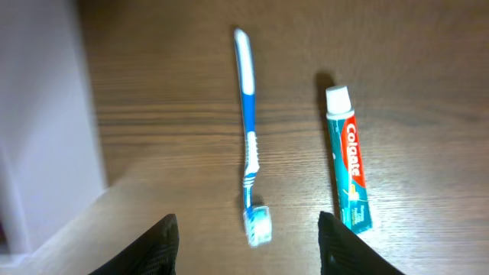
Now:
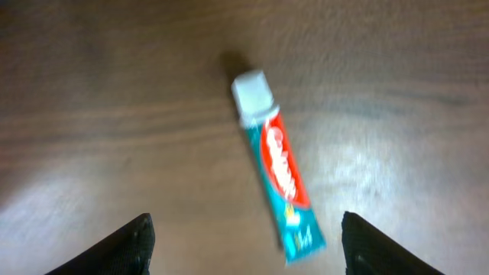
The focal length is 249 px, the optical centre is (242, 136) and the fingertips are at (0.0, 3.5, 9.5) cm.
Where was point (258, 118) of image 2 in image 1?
[340, 117]
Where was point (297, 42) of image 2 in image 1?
[366, 70]
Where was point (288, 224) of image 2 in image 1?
[349, 198]
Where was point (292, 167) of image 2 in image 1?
[358, 155]
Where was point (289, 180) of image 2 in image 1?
[355, 165]
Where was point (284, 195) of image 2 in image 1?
[350, 175]
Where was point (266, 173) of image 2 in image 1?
[341, 157]
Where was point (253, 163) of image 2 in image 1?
[329, 150]
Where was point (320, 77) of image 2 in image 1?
[379, 94]
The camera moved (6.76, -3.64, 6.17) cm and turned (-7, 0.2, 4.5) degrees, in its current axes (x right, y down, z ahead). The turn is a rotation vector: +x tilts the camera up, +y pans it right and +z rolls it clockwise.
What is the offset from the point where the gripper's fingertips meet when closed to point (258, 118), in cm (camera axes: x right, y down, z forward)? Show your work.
Same point in image 1: (340, 117)
Lens distortion: small
Without the rotation = (340, 117) rotated by (7, -0.2, -4.5) degrees = (338, 78)
Disparity in x = 338 - 258 = 80 px
Pixels from centre = 338 - 242 = 96 px
Depth = (focal length × move right - pixels from centre × move ahead) / disparity = (249 × 6.76 - 96 × 6.17) / 80 = (1683.24 - 592.32) / 80 = 1090.92 / 80 = 13.6 cm
Right of the camera = (x - centre x) × depth / focal length = (258 - 242) × 13.6 / 249 = 0.9 cm
Down from the camera = (y - centre y) × depth / focal length = (118 - 136) × 13.6 / 249 = -1.0 cm
Offset = (right, down, depth) - fingertips = (0.9, -1.0, 13.6) - (0.0, 3.5, 9.5) = (0.9, -4.5, 4.1) cm
Between the fingers? no
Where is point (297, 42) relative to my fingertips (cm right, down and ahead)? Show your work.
Same point in image 1: (366, 70)
Lens distortion: small
Without the rotation = (366, 70) rotated by (7, -0.2, -4.5) degrees = (363, 26)
Disparity in x = 363 - 297 = 66 px
Pixels from centre = 363 - 242 = 121 px
Depth = (focal length × move right - pixels from centre × move ahead) / disparity = (249 × 6.76 - 121 × 6.17) / 66 = (1683.24 - 746.57) / 66 = 936.67 / 66 = 14.2 cm
Right of the camera = (x - centre x) × depth / focal length = (297 - 242) × 14.2 / 249 = 3.1 cm
Down from the camera = (y - centre y) × depth / focal length = (42 - 136) × 14.2 / 249 = -5.4 cm
Offset = (right, down, depth) - fingertips = (3.1, -5.4, 14.2) - (0.0, 3.5, 9.5) = (3.1, -8.9, 4.7) cm
Between the fingers? no
